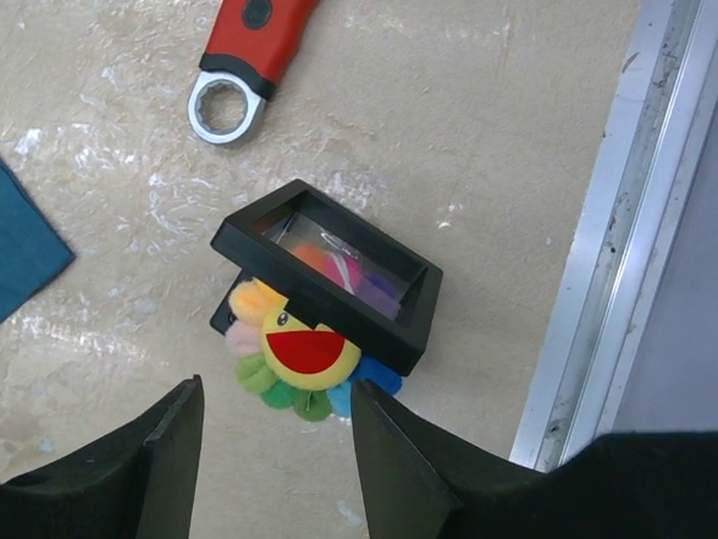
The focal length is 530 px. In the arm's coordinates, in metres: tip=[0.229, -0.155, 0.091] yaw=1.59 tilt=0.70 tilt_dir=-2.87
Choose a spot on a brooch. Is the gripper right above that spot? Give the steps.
Brooch: at (304, 361)
Spot straight below the gripper: (308, 337)
Error right in the picture ≈ -0.001 m
Error up in the picture ≈ -0.010 m
Picture right, in the arm's axes = (cos(yaw), sin(yaw)) = (cos(1.59), sin(1.59)) = (-0.019, 1.000)
Picture up, in the arm's axes = (-sin(yaw), cos(yaw)) = (-1.000, -0.019)
Move = error right · picture right + error up · picture up = -0.001 · (-0.019, 1.000) + (-0.010) · (-1.000, -0.019) = (0.010, -0.001) m
New position = tip + move = (0.229, -0.155) + (0.010, -0.001) = (0.239, -0.156) m
Length of the move = √(0.010² + (-0.001)²) = 0.010 m
Lined up (within 0.02 m)? 0.010 < 0.02, so yes
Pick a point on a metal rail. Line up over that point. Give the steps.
Metal rail: at (631, 197)
Spot straight below the gripper: (308, 337)
Error right in the picture ≈ 0.127 m
Error up in the picture ≈ 0.054 m
Picture right, in the arm's axes = (cos(yaw), sin(yaw)) = (cos(1.59), sin(1.59)) = (-0.019, 1.000)
Picture up, in the arm's axes = (-sin(yaw), cos(yaw)) = (-1.000, -0.019)
Move = error right · picture right + error up · picture up = 0.127 · (-0.019, 1.000) + 0.054 · (-1.000, -0.019) = (-0.056, 0.126) m
New position = tip + move = (0.229, -0.155) + (-0.056, 0.126) = (0.173, -0.029) m
Length of the move = √((-0.056)² + 0.126²) = 0.138 m
Lined up to begin with (within 0.02 m)? 0.138 ≥ 0.02, so no
